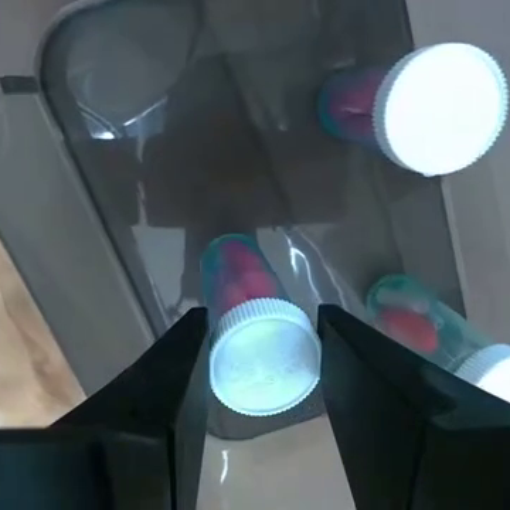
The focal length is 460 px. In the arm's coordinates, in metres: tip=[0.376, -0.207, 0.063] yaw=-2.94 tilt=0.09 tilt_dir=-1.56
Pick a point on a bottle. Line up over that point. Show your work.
Bottle: at (257, 347)
Spot straight below the gripper: (272, 330)
Offset right in the picture: about -0.006 m
Offset up in the picture: about 0.002 m
Picture right, in the arm's axes = (cos(yaw), sin(yaw)) = (cos(-2.94), sin(-2.94)) = (-0.980, -0.200)
Picture up, in the arm's axes = (-sin(yaw), cos(yaw)) = (0.200, -0.980)
Move = offset right * picture right + offset up * picture up = -0.006 * (-0.980, -0.200) + 0.002 * (0.200, -0.980) = (0.006, -0.001) m
Goal = tip + move = (0.376, -0.207) + (0.006, -0.001) = (0.382, -0.208) m
Length of the move = sqrt(0.006^2 + (-0.001)^2) = 0.006 m
Lined up to begin with (within 0.02 m)? 0.006 < 0.02, so yes
